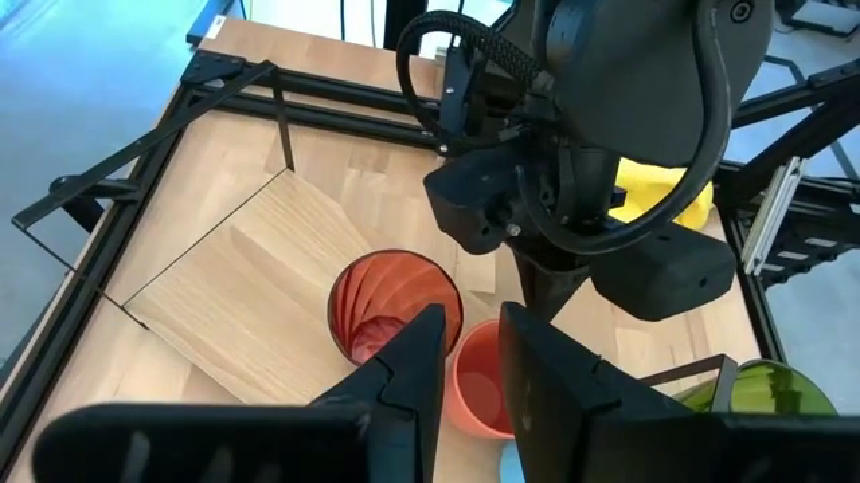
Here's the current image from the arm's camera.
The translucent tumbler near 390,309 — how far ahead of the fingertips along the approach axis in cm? 24.1 cm
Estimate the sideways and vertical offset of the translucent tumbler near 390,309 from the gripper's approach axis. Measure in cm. left: 4.9 cm, down: 12.5 cm
